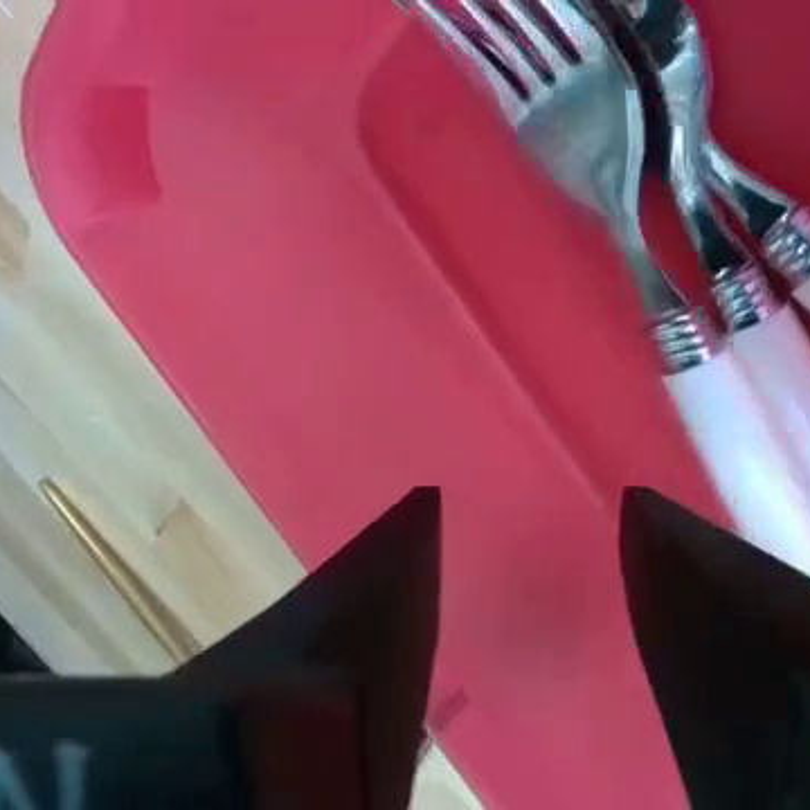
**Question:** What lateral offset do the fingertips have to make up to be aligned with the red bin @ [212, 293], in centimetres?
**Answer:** 5.6 to the left

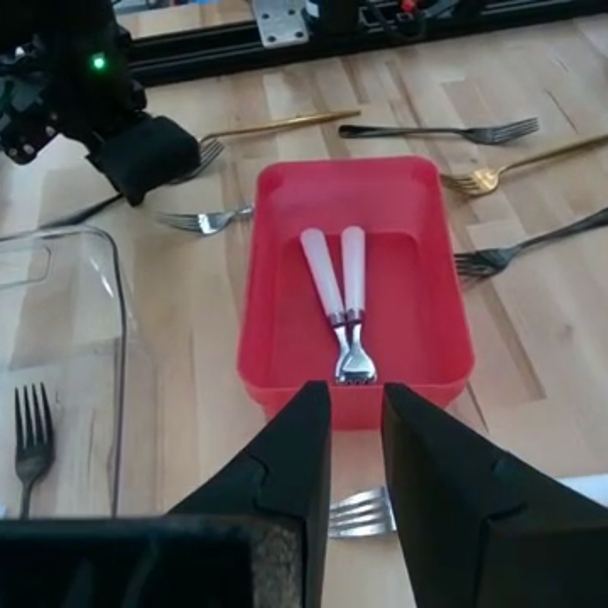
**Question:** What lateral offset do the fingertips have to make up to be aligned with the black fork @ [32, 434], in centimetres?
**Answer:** 18.5 to the left

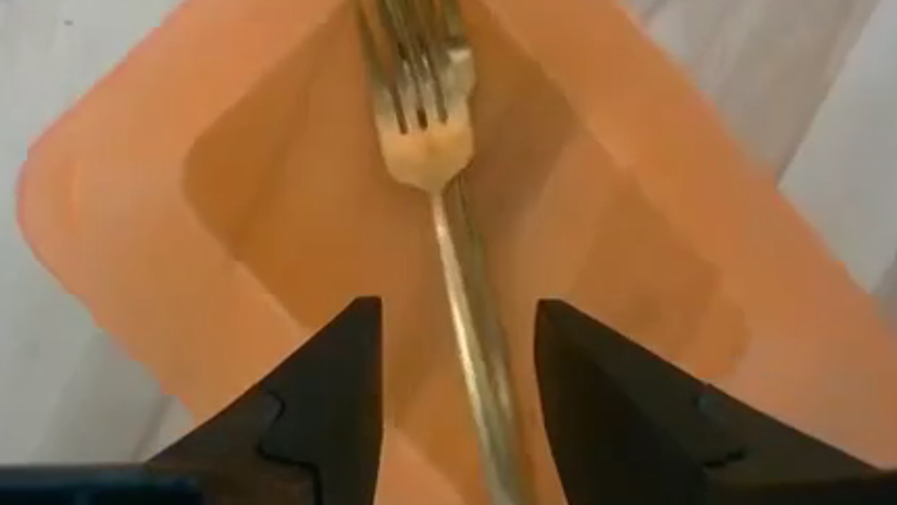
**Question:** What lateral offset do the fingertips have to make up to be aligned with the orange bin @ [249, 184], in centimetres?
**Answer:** 5.6 to the left

